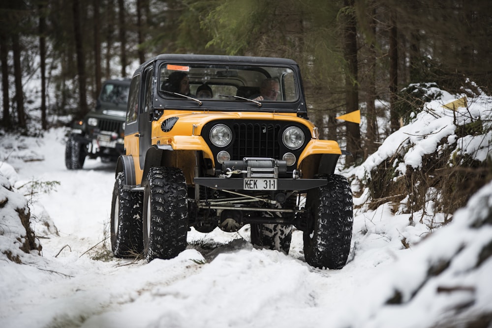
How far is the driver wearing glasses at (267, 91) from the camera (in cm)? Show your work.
Edges: (253, 99), (277, 99)
Actual size across the view ≈ 26.3 cm
Size in pixels = 277 − 253 = 24 px
Focal length ≈ 1160 px
Distance from the camera = focal length × actual size / size in pixels = 1160 × 26.3 / 24 = 1271.2 cm
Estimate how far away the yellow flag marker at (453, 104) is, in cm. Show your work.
Edges: (443, 107), (466, 98)
Actual size across the view ≈ 29.4 cm
Size in pixels = √((466 − 443)² + (107 − 98)²) = 25 px
Distance from the camera = focal length × actual size / size in pixels = 1160 × 29.4 / 25 = 1364.2 cm
